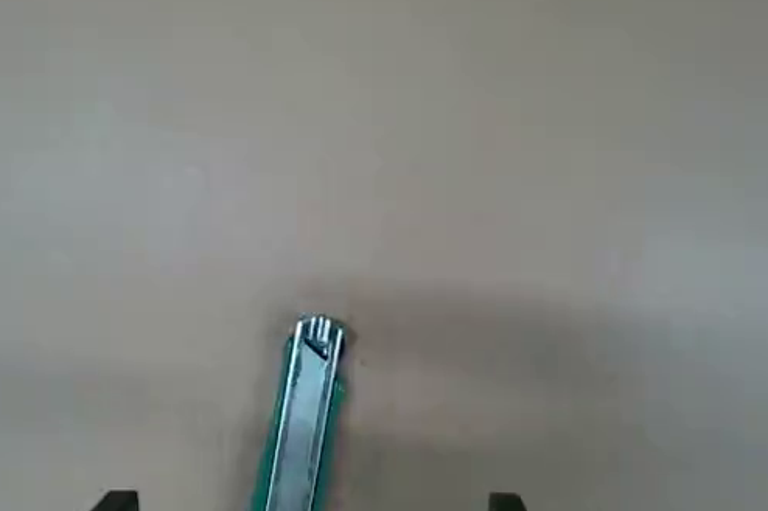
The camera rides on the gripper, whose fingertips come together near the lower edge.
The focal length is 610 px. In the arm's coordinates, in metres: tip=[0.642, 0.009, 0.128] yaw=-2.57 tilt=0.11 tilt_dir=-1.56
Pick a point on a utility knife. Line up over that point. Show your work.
Utility knife: at (286, 510)
Spot straight below the gripper: (320, 409)
Gap right in the image ≈ -0.016 m
Gap up in the image ≈ -0.048 m
Image right, in the arm's axes = (cos(yaw), sin(yaw)) = (cos(-2.57), sin(-2.57)) = (-0.841, -0.541)
Image up, in the arm's axes = (-sin(yaw), cos(yaw)) = (0.541, -0.841)
Move = gap right × image right + gap up × image up = -0.016 × (-0.841, -0.541) + (-0.048) × (0.541, -0.841) = (-0.013, 0.049) m
Target = tip + move = (0.642, 0.009) + (-0.013, 0.049) = (0.629, 0.058) m
Length of the move = √((-0.013)² + 0.049²) = 0.051 m
Already lined up (within 0.02 m)? 0.051 ≥ 0.02, so no
